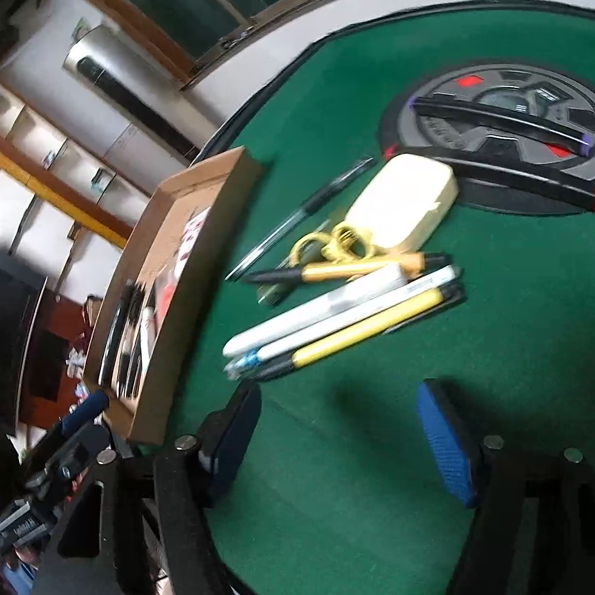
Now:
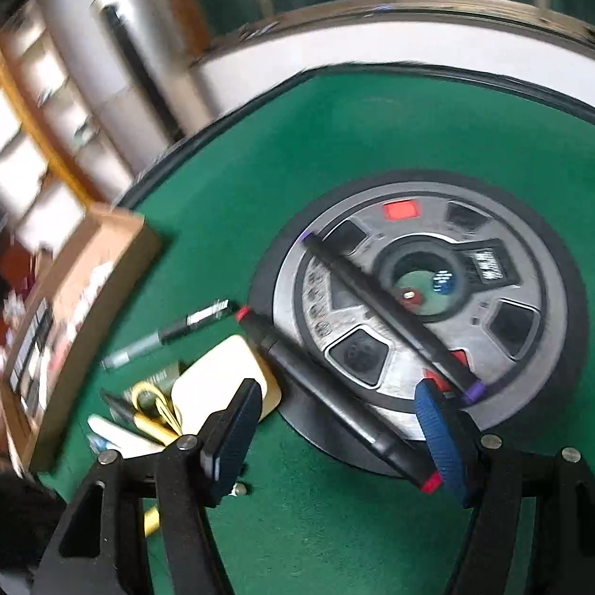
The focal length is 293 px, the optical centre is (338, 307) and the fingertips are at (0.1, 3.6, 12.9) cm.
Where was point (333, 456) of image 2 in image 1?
[522, 213]
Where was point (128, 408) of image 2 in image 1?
[290, 269]
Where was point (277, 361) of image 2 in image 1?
[449, 161]
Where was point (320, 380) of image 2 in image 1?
[487, 162]
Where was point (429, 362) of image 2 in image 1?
[546, 143]
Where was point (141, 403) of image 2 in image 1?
[303, 259]
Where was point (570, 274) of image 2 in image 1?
out of view
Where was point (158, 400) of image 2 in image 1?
[324, 247]
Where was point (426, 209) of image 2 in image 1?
[487, 77]
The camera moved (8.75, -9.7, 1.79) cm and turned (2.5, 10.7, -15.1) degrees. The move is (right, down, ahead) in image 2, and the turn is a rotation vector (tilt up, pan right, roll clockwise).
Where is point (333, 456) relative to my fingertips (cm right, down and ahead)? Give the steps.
Same point in image 1: (522, 213)
Lens distortion: too large to triangulate
Estimated depth ≈ 13.4 cm
Right of the camera ≈ -0.2 cm
Down from the camera ≈ 7.5 cm
From the fingertips = (right, down, depth) − fingertips = (-0.2, 7.5, 13.4) − (0.1, 3.6, 12.9) = (-0.3, 3.9, 0.5) cm
If I closed now, would that point be between the fingertips? no
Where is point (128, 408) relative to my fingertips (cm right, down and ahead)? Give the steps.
Same point in image 1: (290, 269)
Lens distortion: too large to triangulate
Estimated depth ≈ 15.2 cm
Right of the camera ≈ -14.2 cm
Down from the camera ≈ 6.9 cm
From the fingertips = (right, down, depth) − fingertips = (-14.2, 6.9, 15.2) − (0.1, 3.6, 12.9) = (-14.3, 3.3, 2.3) cm
If I closed now, would that point be between the fingertips? no
